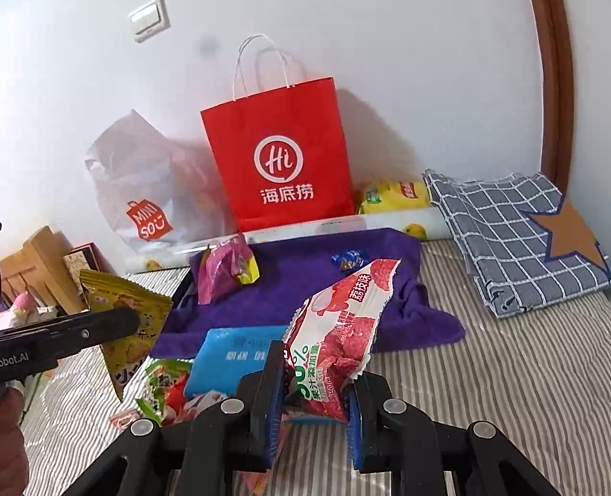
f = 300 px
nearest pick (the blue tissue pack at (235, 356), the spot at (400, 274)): blue tissue pack at (235, 356)
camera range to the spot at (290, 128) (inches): 17.7
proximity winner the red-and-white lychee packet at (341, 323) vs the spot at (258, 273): red-and-white lychee packet at (341, 323)
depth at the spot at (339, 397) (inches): 3.2
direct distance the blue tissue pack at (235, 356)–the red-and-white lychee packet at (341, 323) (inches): 7.6
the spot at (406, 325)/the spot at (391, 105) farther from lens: spot at (391, 105)
